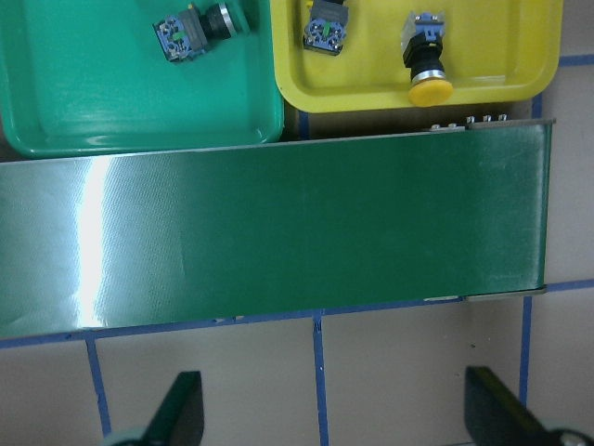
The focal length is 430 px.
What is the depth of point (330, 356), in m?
0.481
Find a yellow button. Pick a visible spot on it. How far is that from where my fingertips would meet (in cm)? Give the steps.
Where the fingertips would meet: at (330, 378), depth ≈ 16.0 cm
Yellow button: at (432, 92), depth ≈ 37.4 cm
Forward = object depth - fingertip depth = 37.4 - 16.0 = 21.4 cm
Right of the fingertips ≈ 10.4 cm
Down from the fingertips ≈ -17.1 cm
Distance = √(forward² + right² + down²) = √(21.4² + 10.4² + (-17.1)²) = 29.3 cm
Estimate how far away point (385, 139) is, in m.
0.366
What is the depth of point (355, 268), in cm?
38.8
